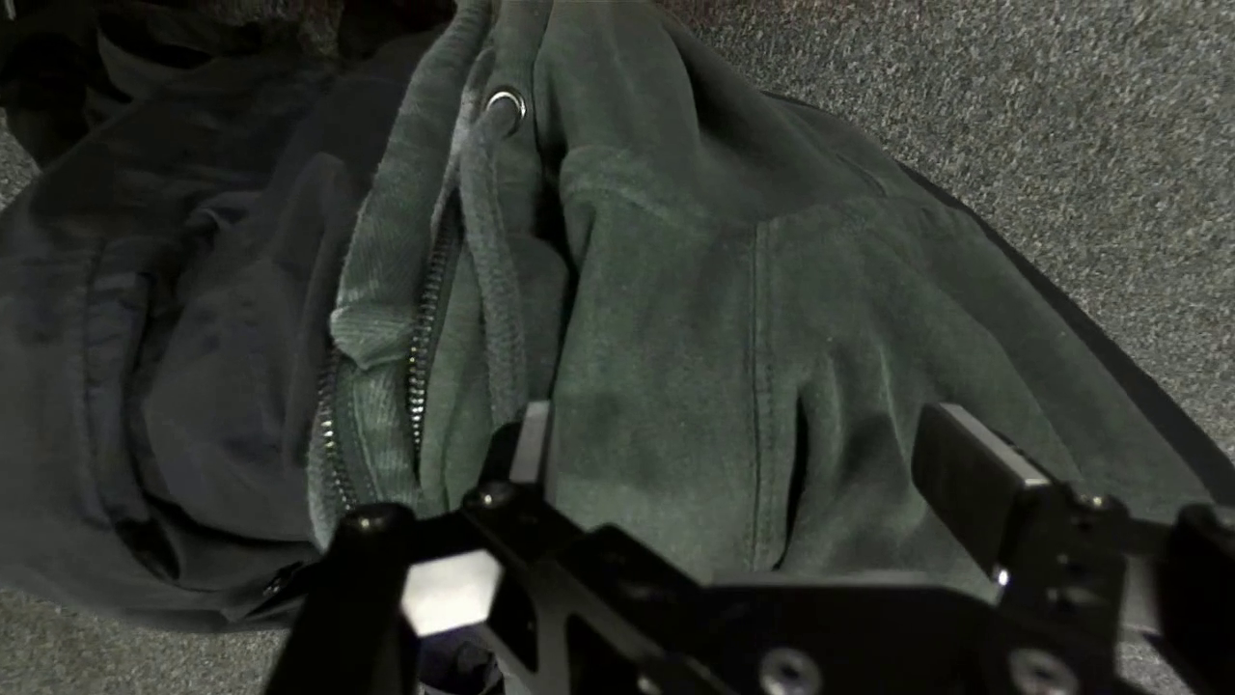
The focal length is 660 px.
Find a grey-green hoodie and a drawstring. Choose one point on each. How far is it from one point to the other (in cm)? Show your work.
Grey-green hoodie: at (649, 252), depth: about 16.9 cm
Drawstring: at (486, 242), depth: about 15.9 cm
Difference in the image plane: about 4.0 cm
Depth difference = 16.9 - 15.9 = 1.0 cm
Straight-line distance = sqrt(difference in the image plane^2 + depth difference^2) = sqrt(4.0^2 + 1.0^2) = 4.1 cm
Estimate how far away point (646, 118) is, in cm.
19.7
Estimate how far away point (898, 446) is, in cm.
16.8
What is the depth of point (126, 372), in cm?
17.6
